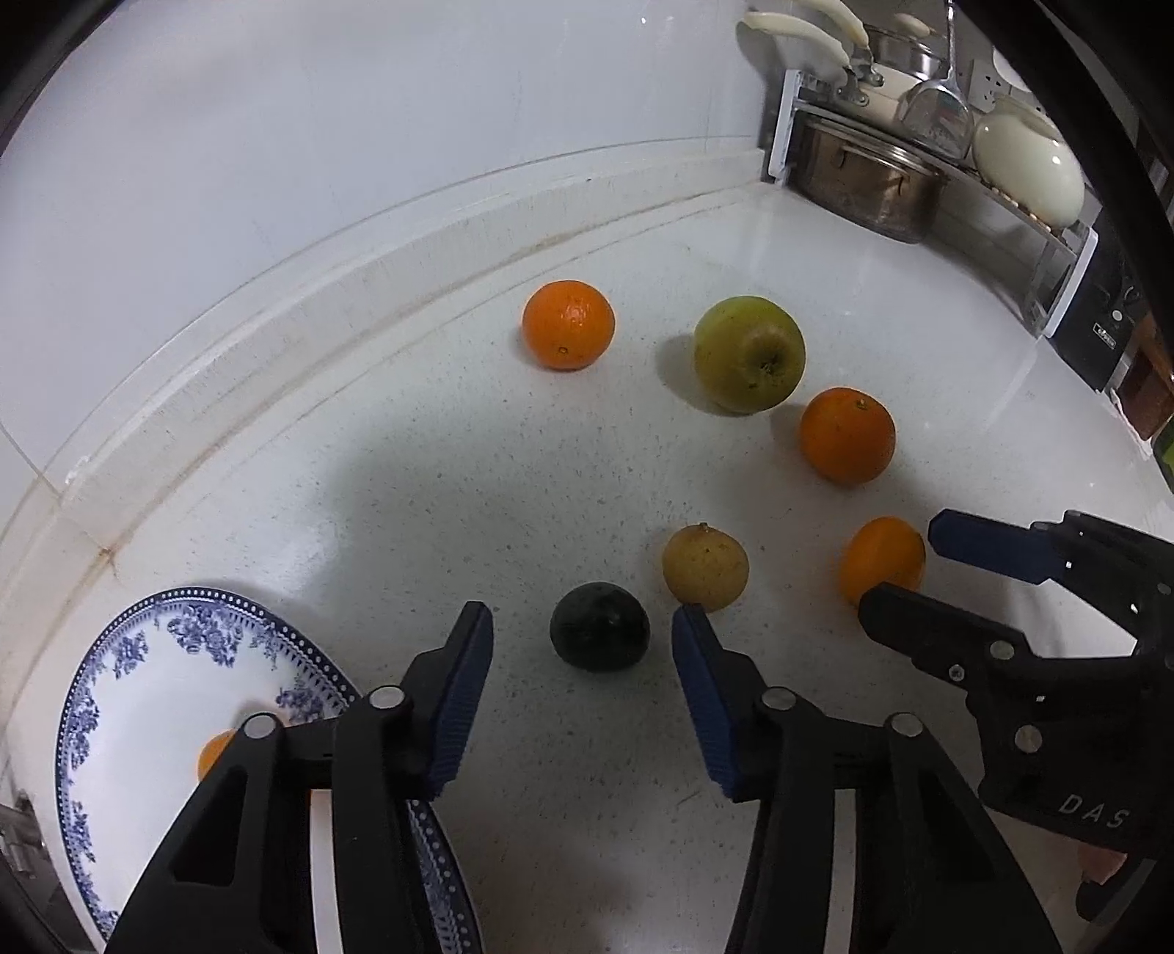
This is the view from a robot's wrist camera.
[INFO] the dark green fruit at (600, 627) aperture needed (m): 0.028
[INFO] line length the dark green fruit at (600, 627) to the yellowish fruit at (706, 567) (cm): 3.5
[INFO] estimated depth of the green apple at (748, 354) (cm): 15.8
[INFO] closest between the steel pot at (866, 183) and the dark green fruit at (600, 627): dark green fruit
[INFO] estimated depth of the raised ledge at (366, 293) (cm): 20.4
